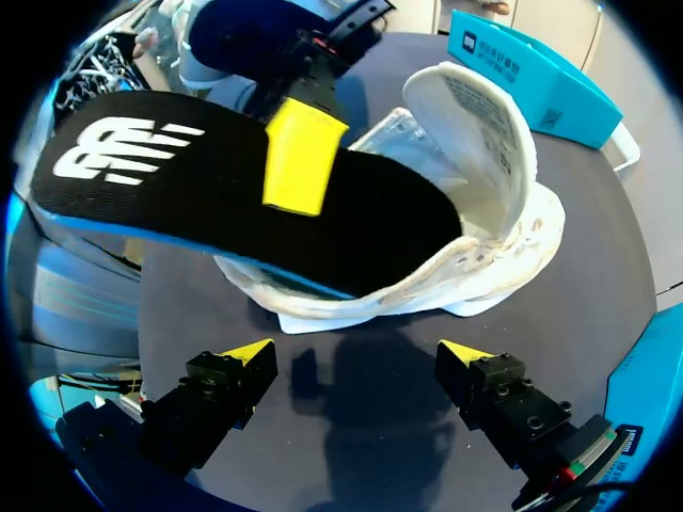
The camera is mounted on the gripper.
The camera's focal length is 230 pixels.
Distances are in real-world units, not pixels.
From the point at (354,393) to the point at (370,90) it is 0.409 m.
The camera sees the point at (354,393) at a depth of 0.165 m.
The depth of the point at (392,96) exceeds that of the point at (505,349) by 0.114 m.
Seen from the camera, the point at (180,301) lies at a depth of 0.202 m.
The distance from the camera to the point at (423,357) is 0.170 m.
The point at (370,90) lies at roughly 0.287 m from the camera.
The point at (270,123) appears at a camera distance of 0.069 m.
